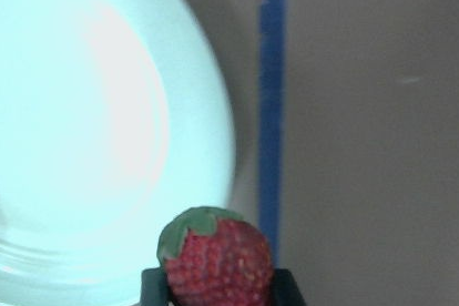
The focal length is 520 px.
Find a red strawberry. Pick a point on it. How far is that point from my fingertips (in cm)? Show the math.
Where the fingertips would meet: at (219, 299), depth ≈ 15.9 cm
Red strawberry: at (213, 255), depth ≈ 13.4 cm
Forward = object depth - fingertip depth = 13.4 - 15.9 = -2.5 cm
Right of the fingertips ≈ -0.3 cm
Down from the fingertips ≈ -1.7 cm
Distance = sqrt(forward^2 + right^2 + down^2) = sqrt((-2.5)^2 + (-0.3)^2 + (-1.7)^2) = 3.0 cm
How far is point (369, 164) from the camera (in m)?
0.217
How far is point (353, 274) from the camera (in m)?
0.245
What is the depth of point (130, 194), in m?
0.239
